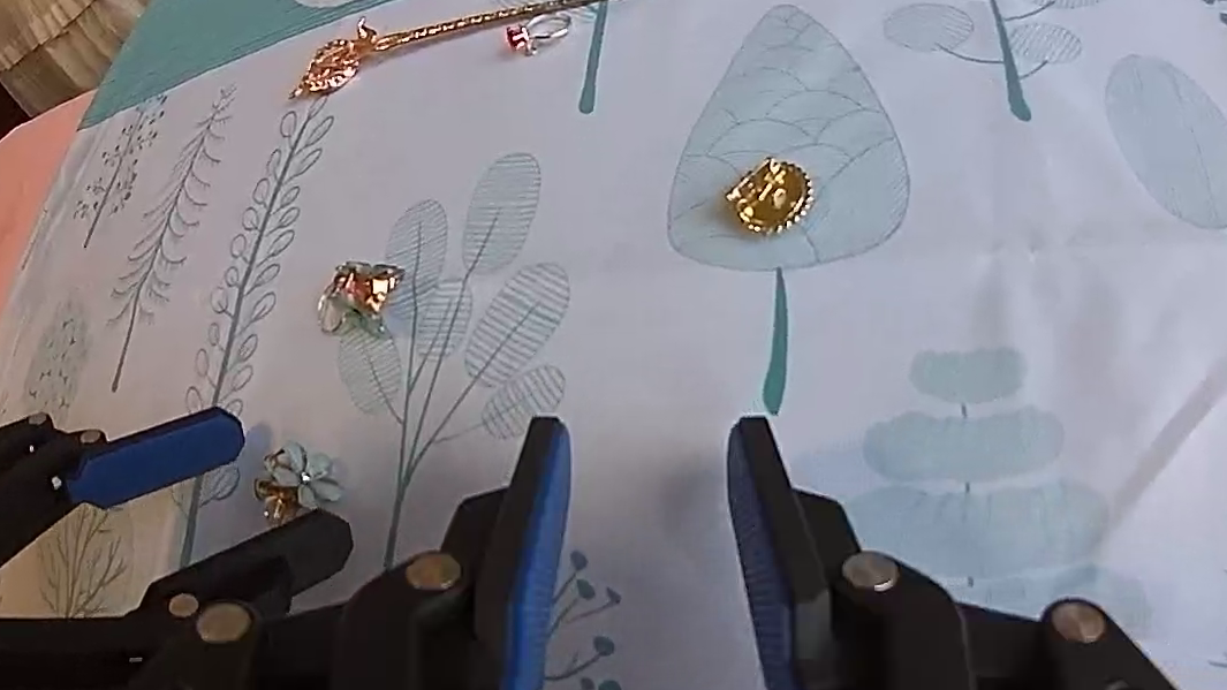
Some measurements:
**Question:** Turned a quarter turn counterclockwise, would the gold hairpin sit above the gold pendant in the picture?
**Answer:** no

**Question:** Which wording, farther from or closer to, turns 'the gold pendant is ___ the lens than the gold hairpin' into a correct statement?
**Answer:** closer to

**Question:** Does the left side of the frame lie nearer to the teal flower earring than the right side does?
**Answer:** yes

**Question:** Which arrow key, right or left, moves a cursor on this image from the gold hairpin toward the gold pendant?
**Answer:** right

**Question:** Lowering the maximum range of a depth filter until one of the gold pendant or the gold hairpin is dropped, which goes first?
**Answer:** the gold hairpin

